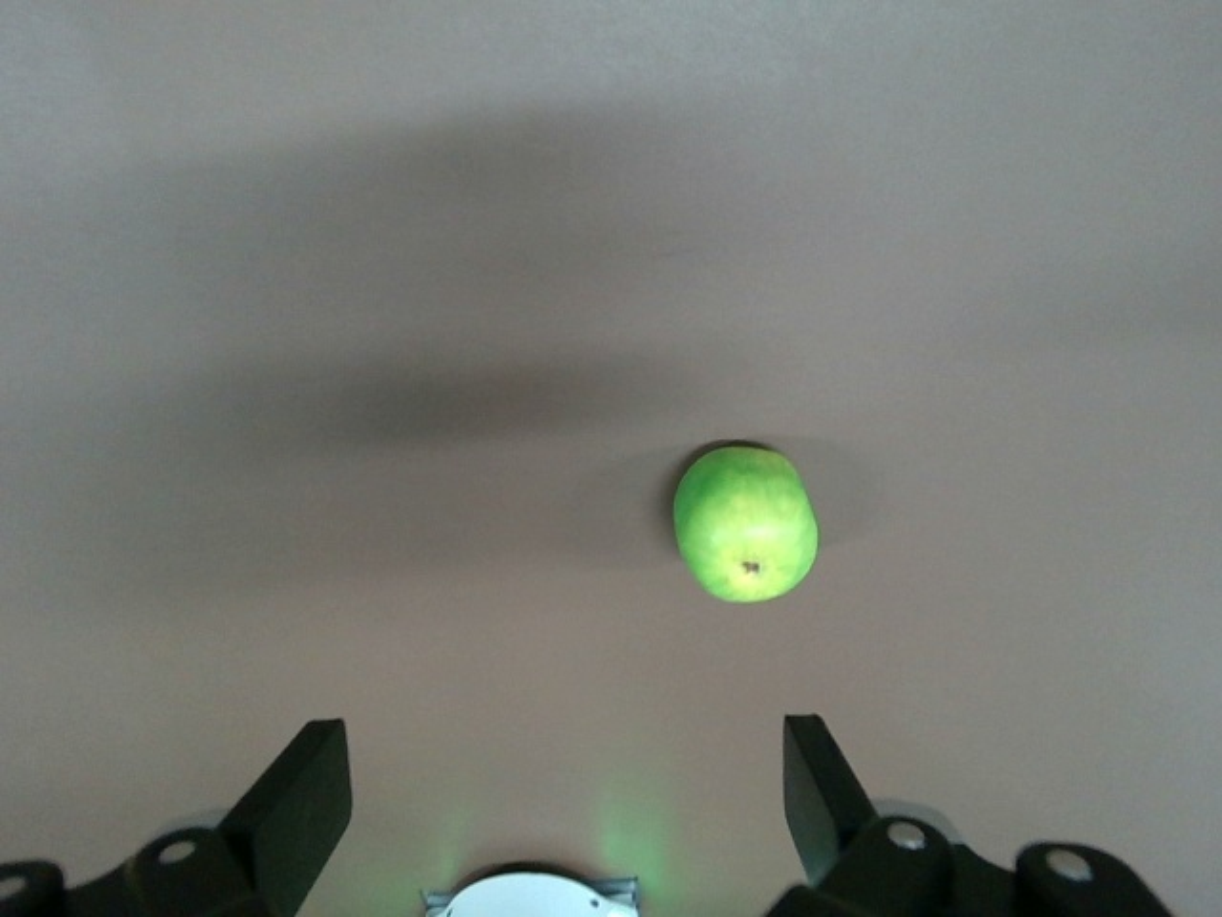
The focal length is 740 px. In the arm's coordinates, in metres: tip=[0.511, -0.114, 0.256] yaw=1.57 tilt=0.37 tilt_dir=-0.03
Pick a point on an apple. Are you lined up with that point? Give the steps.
Apple: at (745, 522)
Spot straight below the gripper: (594, 343)
Offset right in the image ≈ 0.076 m
Offset up in the image ≈ -0.076 m
Image right, in the arm's axes = (cos(yaw), sin(yaw)) = (cos(1.57), sin(1.57)) = (0.001, 1.000)
Image up, in the arm's axes = (-sin(yaw), cos(yaw)) = (-1.000, 0.001)
Move = offset right × image right + offset up × image up = 0.076 × (0.001, 1.000) + (-0.076) × (-1.000, 0.001) = (0.076, 0.076) m
Target = tip + move = (0.511, -0.114) + (0.076, 0.076) = (0.587, -0.038) m
Distance to move = √(0.076² + 0.076²) = 0.107 m
Lined up (within 0.02 m)? 0.107 ≥ 0.02, so no
